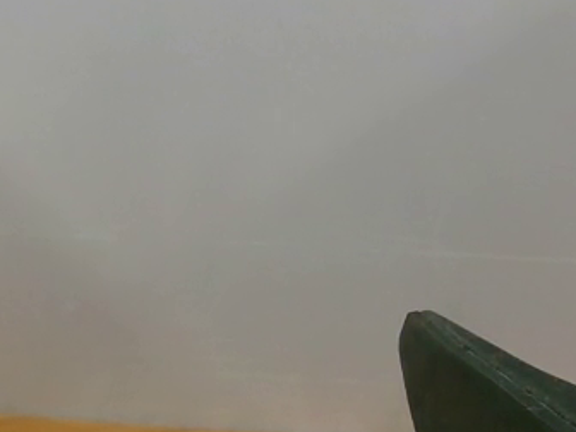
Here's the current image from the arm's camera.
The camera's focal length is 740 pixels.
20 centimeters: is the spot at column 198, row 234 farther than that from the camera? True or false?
true
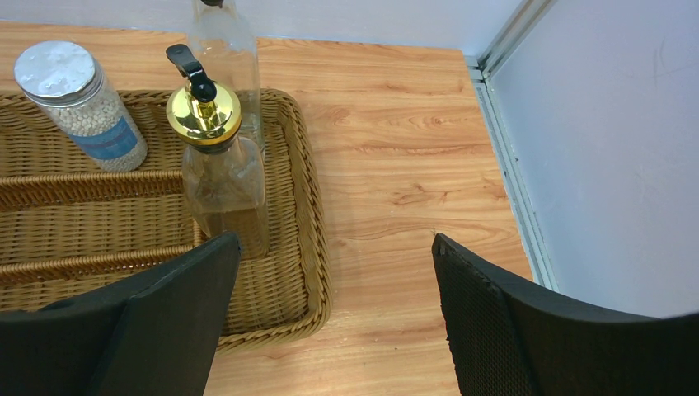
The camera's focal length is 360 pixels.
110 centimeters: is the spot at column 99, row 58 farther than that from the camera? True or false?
false
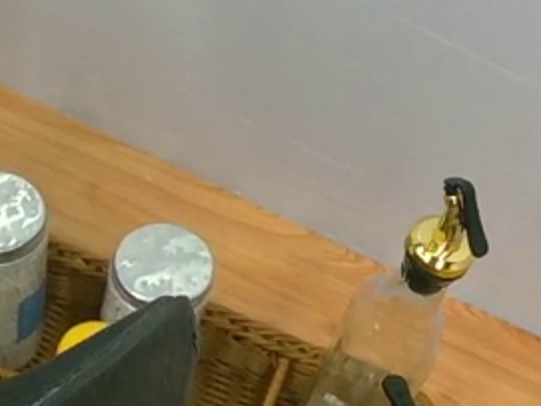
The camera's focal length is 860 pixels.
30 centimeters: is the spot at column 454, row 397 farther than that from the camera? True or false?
true
